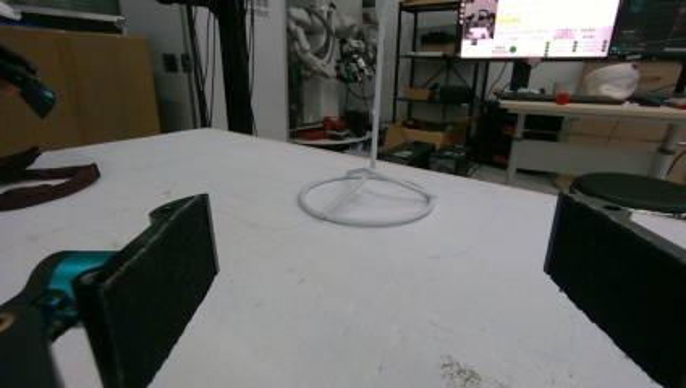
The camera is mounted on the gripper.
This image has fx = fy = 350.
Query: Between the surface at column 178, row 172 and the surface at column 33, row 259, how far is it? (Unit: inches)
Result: They're about 8.2 inches apart.
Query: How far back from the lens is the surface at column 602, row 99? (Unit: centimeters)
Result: That's 133.5 centimeters.
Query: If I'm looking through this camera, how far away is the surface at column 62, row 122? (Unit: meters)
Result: I'd estimate 1.655 meters.
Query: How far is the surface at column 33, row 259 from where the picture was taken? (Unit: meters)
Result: Around 0.245 meters.
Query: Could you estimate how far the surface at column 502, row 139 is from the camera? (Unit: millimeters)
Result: It's roughly 2796 millimeters from the lens.
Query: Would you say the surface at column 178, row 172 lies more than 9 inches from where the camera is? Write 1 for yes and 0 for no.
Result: 1
